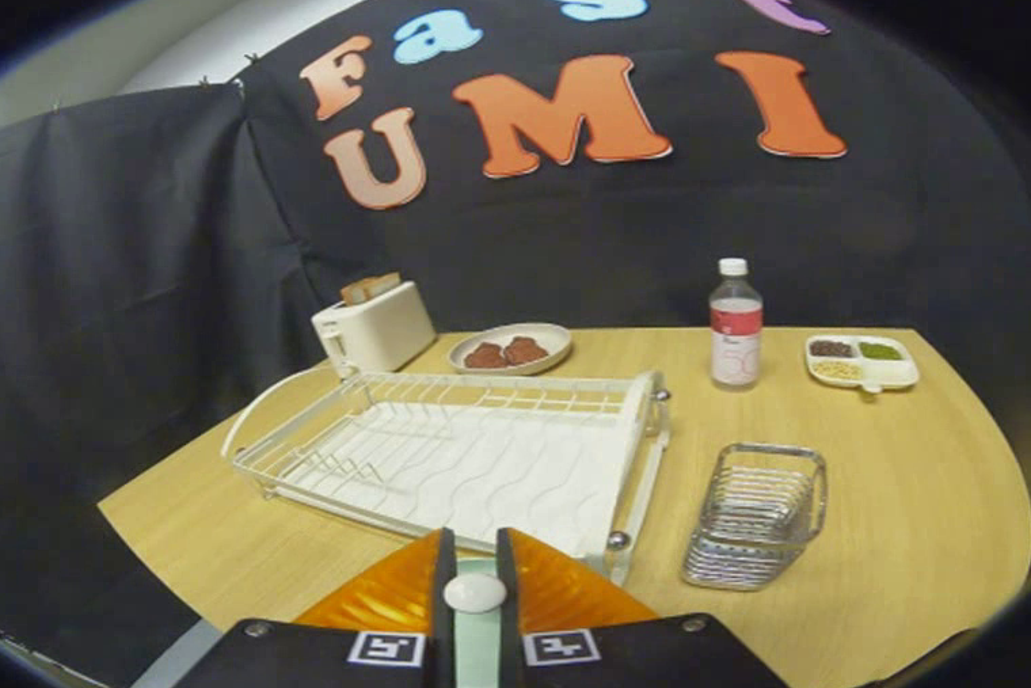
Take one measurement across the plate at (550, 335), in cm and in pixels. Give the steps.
Physical size ≈ 19.7 cm
Edge pixels: (452, 349), (570, 349)
Size in the image = 570 - 452 = 118 px
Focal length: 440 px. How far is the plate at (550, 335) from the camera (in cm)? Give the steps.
Distance = focal length × physical size / size in the image = 440 × 19.7 / 118 = 73.5 cm
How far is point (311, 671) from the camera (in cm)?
6.0
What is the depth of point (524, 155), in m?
0.67
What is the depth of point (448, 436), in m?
0.52
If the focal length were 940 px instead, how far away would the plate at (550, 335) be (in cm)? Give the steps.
Distance = focal length × physical size / size in the image = 940 × 19.7 / 118 = 156.9 cm
